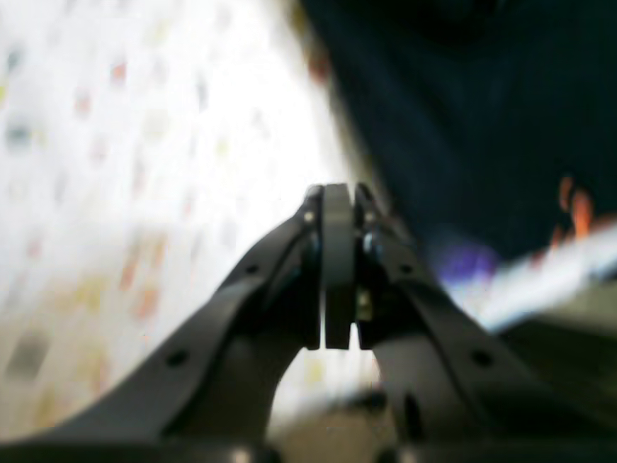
(1) Give the depth of the speckled table at pixel (50, 150) relative to the camera.
A. 42.7 centimeters
B. 19.6 centimeters
C. 93.1 centimeters
D. 9.0 centimeters
Solution: B
(2) What is the distance between the camera and the black t-shirt at pixel (511, 114)?
A. 10.5 centimeters
B. 21.0 centimeters
C. 42.1 centimeters
D. 84.0 centimeters
Solution: B
(3) In three-dimensional space, how far apart are the speckled table at pixel (50, 150) and the black t-shirt at pixel (511, 114)?
A. 24.2 centimeters
B. 48.4 centimeters
C. 12.1 centimeters
Solution: A
(4) Estimate how far from the lens point (328, 354) is.
A. 71.5 centimeters
B. 139.5 centimeters
C. 18.7 centimeters
D. 36.6 centimeters
Solution: C
(5) How far off is point (258, 151) from whoever took this picture?
A. 9.8 centimeters
B. 41.9 centimeters
C. 20.2 centimeters
D. 4.7 centimeters
Solution: C
(6) Point (309, 378) — depth?
A. 18.5 centimeters
B. 34.6 centimeters
C. 9.9 centimeters
Solution: A
(7) Estimate the distance from the camera to point (207, 106).
A. 11.0 centimeters
B. 20.3 centimeters
C. 5.9 centimeters
D. 3.2 centimeters
Solution: B
